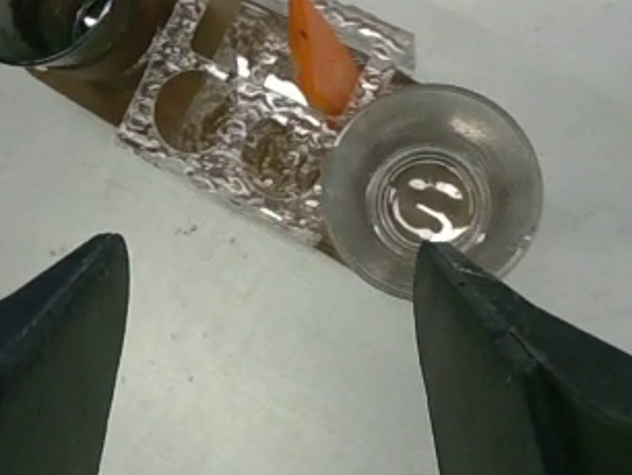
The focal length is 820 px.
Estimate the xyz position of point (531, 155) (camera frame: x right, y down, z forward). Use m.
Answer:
(0.079, -0.030, 0.302)

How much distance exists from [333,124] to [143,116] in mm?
85

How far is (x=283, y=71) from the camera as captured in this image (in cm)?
34.8

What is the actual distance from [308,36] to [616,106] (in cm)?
22.3

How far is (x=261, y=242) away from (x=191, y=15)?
0.483 feet

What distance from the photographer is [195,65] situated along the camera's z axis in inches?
13.79

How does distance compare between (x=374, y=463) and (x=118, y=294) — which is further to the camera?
(x=374, y=463)

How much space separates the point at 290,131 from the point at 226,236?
4.97 inches

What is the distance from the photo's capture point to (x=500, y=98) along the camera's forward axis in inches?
17.24

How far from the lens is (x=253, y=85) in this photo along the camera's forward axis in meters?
0.348

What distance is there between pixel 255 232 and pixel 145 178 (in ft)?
0.233

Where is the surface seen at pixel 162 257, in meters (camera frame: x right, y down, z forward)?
(-0.087, 0.011, 0.462)

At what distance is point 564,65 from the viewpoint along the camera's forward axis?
434mm

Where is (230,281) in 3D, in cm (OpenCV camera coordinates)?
(-4.8, 2.4, 45.7)

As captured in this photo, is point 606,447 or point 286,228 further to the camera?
point 286,228

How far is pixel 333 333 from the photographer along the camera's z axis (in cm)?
45.0

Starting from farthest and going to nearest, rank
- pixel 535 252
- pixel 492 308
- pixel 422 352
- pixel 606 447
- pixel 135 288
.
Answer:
pixel 135 288
pixel 535 252
pixel 422 352
pixel 492 308
pixel 606 447

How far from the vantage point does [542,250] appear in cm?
43.6

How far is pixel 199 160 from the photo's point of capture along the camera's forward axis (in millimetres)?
352

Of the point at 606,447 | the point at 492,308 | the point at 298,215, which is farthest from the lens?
the point at 298,215

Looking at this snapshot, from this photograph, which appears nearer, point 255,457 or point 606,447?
point 606,447

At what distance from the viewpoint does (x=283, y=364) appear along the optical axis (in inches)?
17.84

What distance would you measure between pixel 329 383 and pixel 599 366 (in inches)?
14.39
